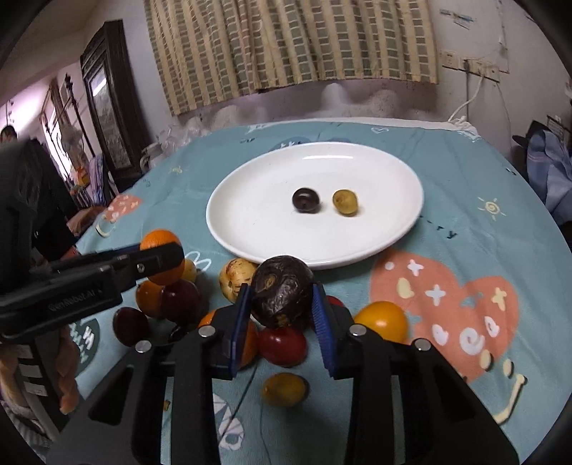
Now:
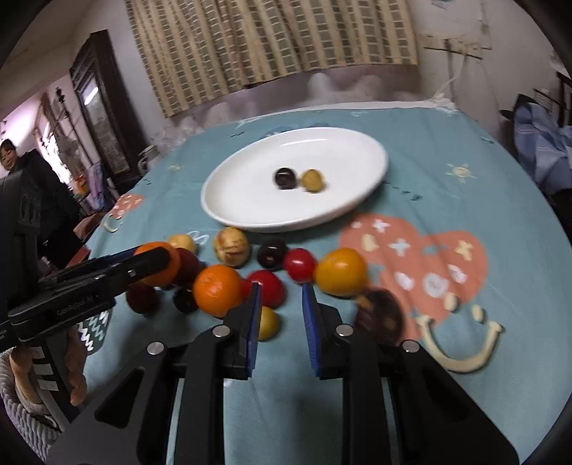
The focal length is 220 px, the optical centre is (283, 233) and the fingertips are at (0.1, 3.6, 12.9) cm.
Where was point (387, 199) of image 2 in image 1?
[422, 236]
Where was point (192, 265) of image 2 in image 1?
[191, 298]
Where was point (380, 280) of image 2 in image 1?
[416, 332]
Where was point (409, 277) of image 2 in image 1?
[446, 331]
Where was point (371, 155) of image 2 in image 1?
[404, 181]
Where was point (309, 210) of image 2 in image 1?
[333, 245]
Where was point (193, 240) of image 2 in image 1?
[194, 263]
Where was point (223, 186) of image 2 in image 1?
[232, 201]
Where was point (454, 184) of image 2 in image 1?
[487, 220]
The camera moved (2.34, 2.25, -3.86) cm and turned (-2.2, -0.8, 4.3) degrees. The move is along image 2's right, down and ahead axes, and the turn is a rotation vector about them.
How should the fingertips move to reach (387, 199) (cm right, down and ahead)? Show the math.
Same point in image 1: (422, 236)
Lens distortion: too large to triangulate
Depth by eye ≈ 22.4 cm
Right of the camera ≈ 11.7 cm
Down from the camera ≈ -3.8 cm
From the fingertips = (right, down, depth) - fingertips = (11.7, -3.8, 22.4) - (0.1, 3.6, 12.9) = (11.6, -7.4, 9.5) cm
Would closing now pinch that exact spot? no
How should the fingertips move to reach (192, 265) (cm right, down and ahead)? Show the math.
Same point in image 1: (191, 298)
Lens distortion: too large to triangulate
Depth by eye ≈ 20.6 cm
Right of the camera ≈ -9.1 cm
Down from the camera ≈ 3.3 cm
From the fingertips = (right, down, depth) - fingertips = (-9.1, 3.3, 20.6) - (0.1, 3.6, 12.9) = (-9.2, -0.3, 7.7) cm
Would closing now pinch that exact spot? no
